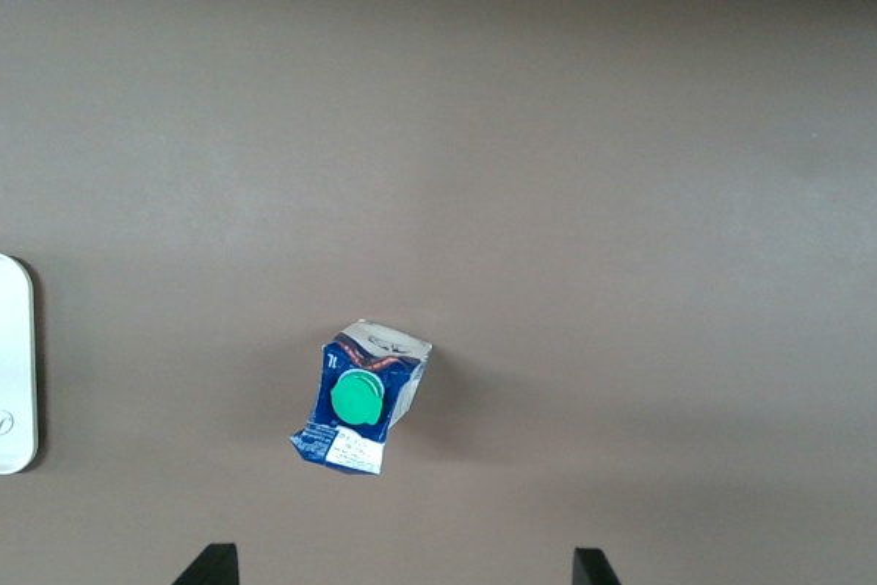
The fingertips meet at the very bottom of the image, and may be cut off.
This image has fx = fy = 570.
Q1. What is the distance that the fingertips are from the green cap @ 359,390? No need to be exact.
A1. My estimate: 20 centimeters.

